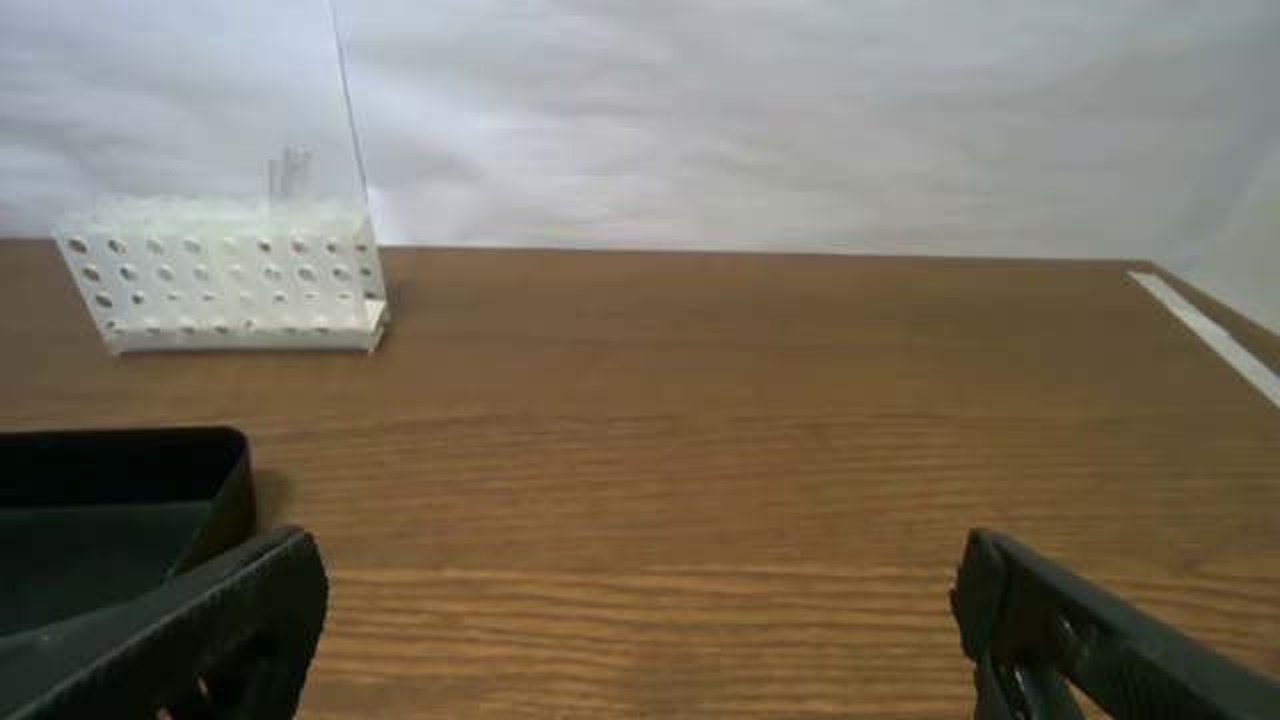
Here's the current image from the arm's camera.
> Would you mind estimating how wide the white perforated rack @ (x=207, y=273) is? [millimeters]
103 millimeters wide.
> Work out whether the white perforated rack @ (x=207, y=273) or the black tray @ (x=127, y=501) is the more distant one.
It's the white perforated rack.
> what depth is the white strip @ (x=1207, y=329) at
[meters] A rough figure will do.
Roughly 0.54 meters.
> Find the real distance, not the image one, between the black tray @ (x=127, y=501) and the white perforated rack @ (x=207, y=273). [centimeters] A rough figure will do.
Somewhere around 17 centimeters.
